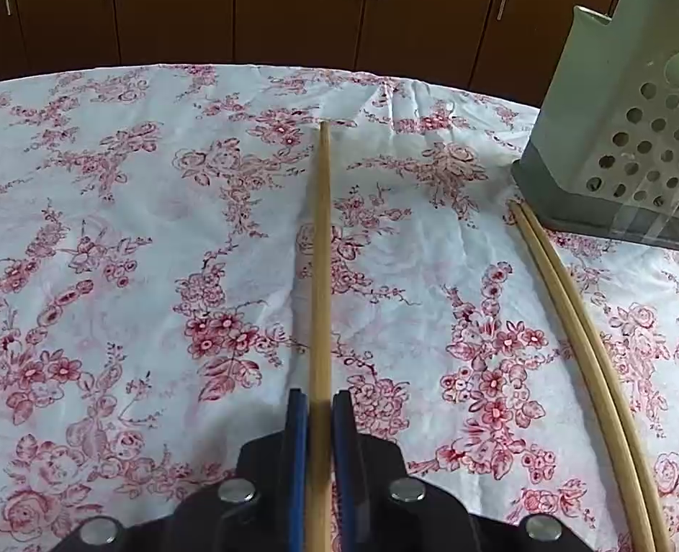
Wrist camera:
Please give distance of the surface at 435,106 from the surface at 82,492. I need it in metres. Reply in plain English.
The distance is about 0.29 metres.
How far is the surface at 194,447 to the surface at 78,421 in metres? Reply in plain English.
The distance is about 0.04 metres.
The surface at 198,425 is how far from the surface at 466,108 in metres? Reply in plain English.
Close to 0.27 metres.
